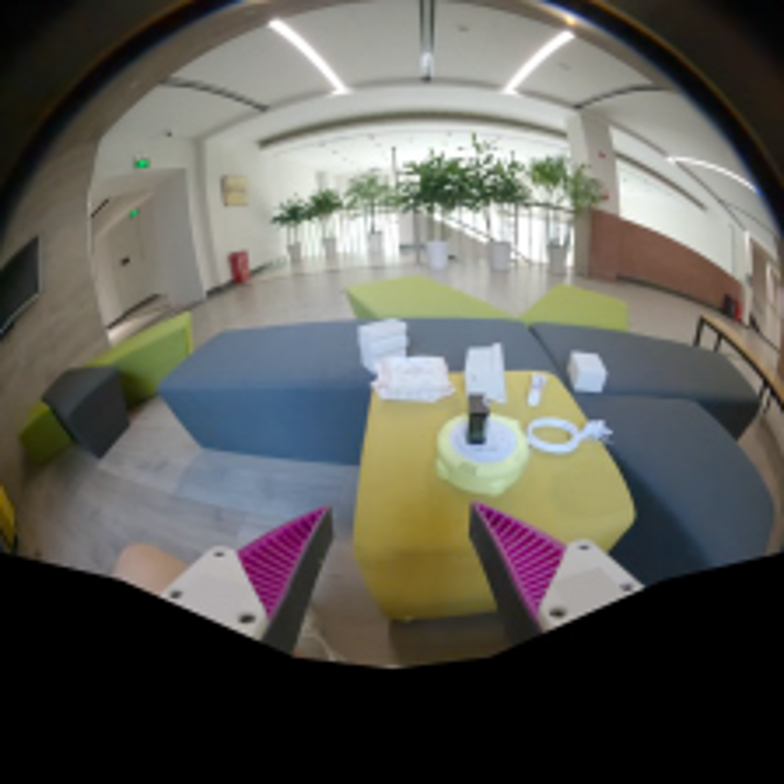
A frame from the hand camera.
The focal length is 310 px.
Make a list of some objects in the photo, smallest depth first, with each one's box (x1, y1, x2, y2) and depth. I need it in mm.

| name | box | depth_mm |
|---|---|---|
| small black device | [466, 396, 490, 444] | 386 |
| white tissue pack | [371, 357, 455, 402] | 585 |
| white box | [567, 354, 606, 392] | 637 |
| dark blue bench | [161, 318, 556, 466] | 793 |
| green bench | [346, 276, 630, 332] | 1390 |
| potted green plant | [528, 158, 602, 273] | 3186 |
| potted green plant | [469, 136, 532, 270] | 3214 |
| potted green plant | [396, 150, 469, 270] | 3293 |
| red fire extinguisher box | [231, 252, 248, 284] | 4436 |
| potted green plant | [343, 172, 392, 252] | 5094 |
| potted green plant | [308, 189, 343, 259] | 5273 |
| potted green plant | [273, 196, 308, 262] | 5410 |

